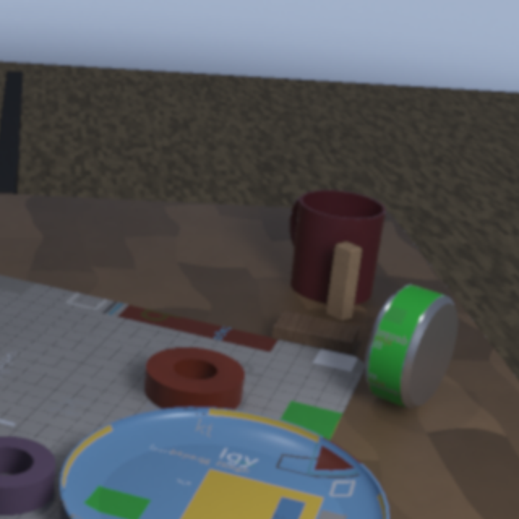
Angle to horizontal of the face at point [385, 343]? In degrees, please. approximately 69°
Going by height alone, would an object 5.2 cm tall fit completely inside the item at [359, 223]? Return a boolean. true
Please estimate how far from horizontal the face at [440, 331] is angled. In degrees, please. approximately 90°
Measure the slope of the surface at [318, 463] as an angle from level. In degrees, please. approximately 23°
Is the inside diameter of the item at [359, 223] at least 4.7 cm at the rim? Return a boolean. true
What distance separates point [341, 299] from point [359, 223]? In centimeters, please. approximately 6.6 cm
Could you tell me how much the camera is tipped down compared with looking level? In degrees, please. approximately 22°
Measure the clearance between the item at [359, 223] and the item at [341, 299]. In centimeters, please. approximately 1.1 cm
